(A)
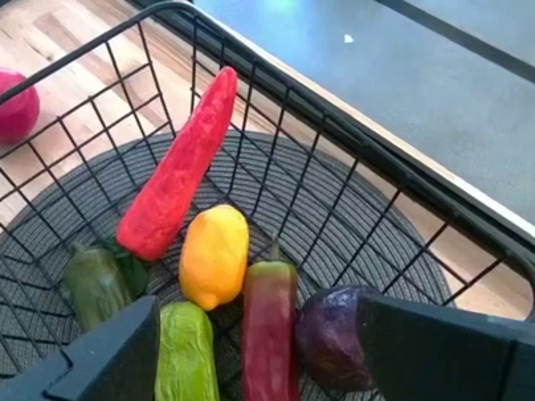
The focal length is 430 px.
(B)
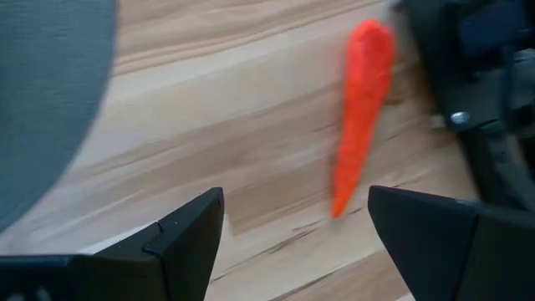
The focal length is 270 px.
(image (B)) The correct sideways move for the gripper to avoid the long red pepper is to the left.
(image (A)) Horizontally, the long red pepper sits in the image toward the left.
